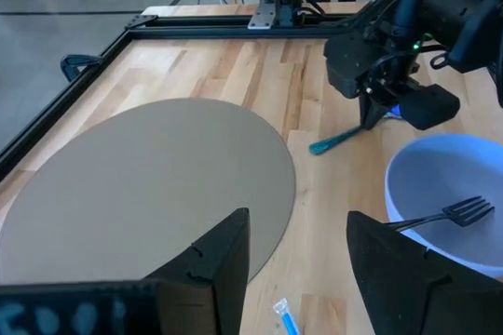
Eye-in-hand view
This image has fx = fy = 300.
- Suppose a robot must pull the dark fork at (468, 210), not push it, so it ends up further off-centre in the image. Which side of the dark fork at (468, 210) should the gripper hold, right or left?
- Right.
- Which side edge of the image is the dark fork at (468, 210) close to, right or left?
- Right.
